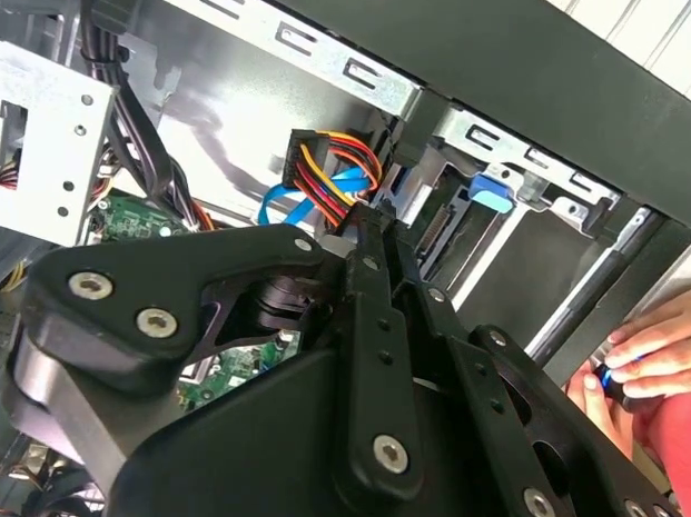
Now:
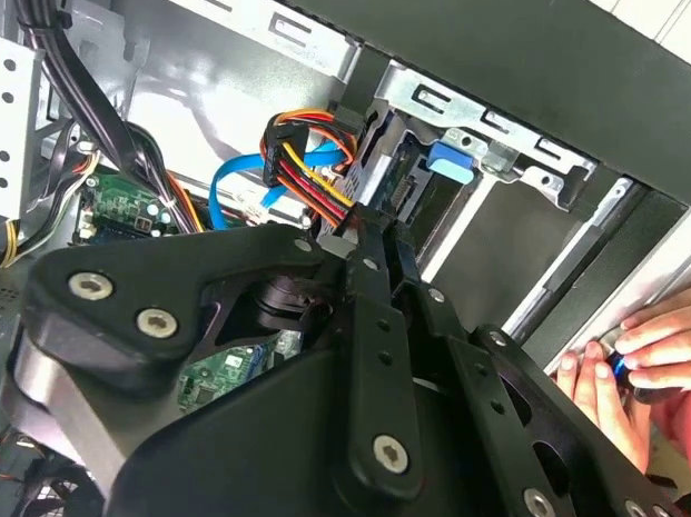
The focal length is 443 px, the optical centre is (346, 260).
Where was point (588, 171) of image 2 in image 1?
[612, 202]
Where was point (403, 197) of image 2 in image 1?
[442, 224]
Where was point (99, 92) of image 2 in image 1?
[148, 122]
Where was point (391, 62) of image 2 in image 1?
[449, 104]
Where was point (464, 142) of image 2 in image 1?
[503, 175]
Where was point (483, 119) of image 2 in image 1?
[526, 156]
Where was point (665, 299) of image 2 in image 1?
[647, 314]
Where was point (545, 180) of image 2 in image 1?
[572, 209]
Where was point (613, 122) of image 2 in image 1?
[639, 160]
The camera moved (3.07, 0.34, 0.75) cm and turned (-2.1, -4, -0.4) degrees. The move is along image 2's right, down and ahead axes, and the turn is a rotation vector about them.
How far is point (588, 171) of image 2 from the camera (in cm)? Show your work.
In image 1: (612, 202)
Lens distortion: small
Corrected for the turn = (612, 202) rotated by (2.1, 4, 0.4) degrees = (658, 184)
Shift in x = 658 - 588 = 70 px
Pixels from centre = 658 - 346 = 312 px
Depth = (focal length * move right - pixels from centre * move ahead) / shift = (443 * 3.07 - 312 * 0.75) / 70 = (1360.01 - 234) / 70 = 1126.01 / 70 = 16.1 cm
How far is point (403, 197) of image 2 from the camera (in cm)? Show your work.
In image 1: (442, 224)
Lens distortion: small
Corrected for the turn = (442, 224) rotated by (2.1, 4, 0.4) degrees = (476, 208)
Shift in x = 476 - 403 = 73 px
Pixels from centre = 476 - 346 = 130 px
Depth = (focal length * move right - pixels from centre * move ahead) / shift = (443 * 3.07 - 130 * 0.75) / 73 = (1360.01 - 97.5) / 73 = 1262.51 / 73 = 17.3 cm
